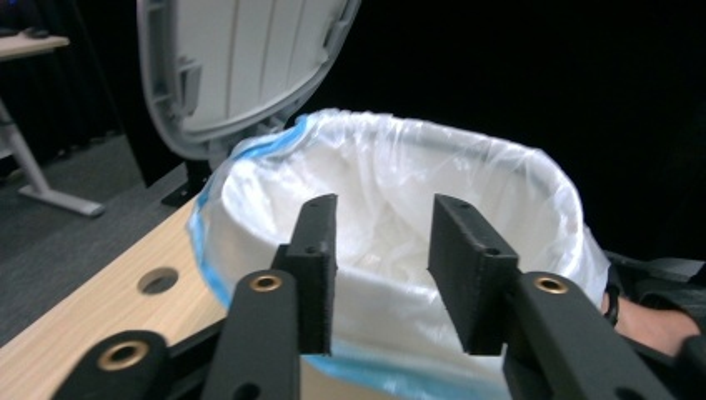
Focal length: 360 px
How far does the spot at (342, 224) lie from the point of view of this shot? About 30 cm.
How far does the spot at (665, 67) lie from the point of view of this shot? About 84 cm.
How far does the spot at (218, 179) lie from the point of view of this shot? About 23 cm.
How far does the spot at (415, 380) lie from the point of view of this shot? About 16 cm.
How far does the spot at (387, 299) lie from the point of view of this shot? About 15 cm.
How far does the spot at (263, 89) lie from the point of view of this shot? About 24 cm.
